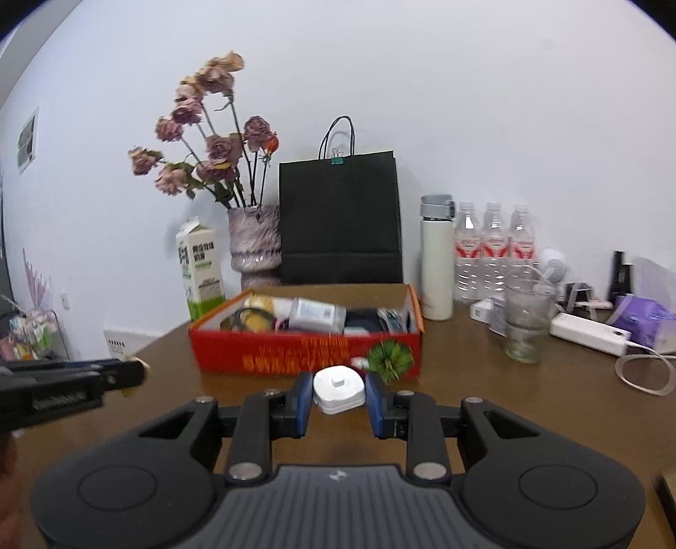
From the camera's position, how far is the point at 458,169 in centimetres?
62.2

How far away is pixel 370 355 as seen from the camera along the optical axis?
0.383m

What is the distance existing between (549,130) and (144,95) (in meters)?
1.208

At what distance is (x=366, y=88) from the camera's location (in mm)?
607

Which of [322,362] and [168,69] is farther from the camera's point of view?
[168,69]

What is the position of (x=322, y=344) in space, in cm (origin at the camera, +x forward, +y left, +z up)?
(38.9, 2.1, -5.0)

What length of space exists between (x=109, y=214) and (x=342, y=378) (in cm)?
123.4

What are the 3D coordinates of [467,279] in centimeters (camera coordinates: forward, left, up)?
(65.7, -28.4, 5.6)

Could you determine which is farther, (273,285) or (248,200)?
(273,285)

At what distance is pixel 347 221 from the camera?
2.025 feet

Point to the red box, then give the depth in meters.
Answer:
[304, 353], 0.399 meters

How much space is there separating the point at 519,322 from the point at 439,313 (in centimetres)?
19.8

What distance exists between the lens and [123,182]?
33.89 inches

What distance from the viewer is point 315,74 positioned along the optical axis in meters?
0.619

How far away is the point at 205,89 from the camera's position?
424mm

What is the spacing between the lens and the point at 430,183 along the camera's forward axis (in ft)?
2.130

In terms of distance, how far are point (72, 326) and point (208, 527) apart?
1.826 meters

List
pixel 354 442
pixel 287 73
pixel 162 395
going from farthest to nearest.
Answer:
pixel 287 73 → pixel 162 395 → pixel 354 442

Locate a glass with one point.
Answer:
(526, 321)
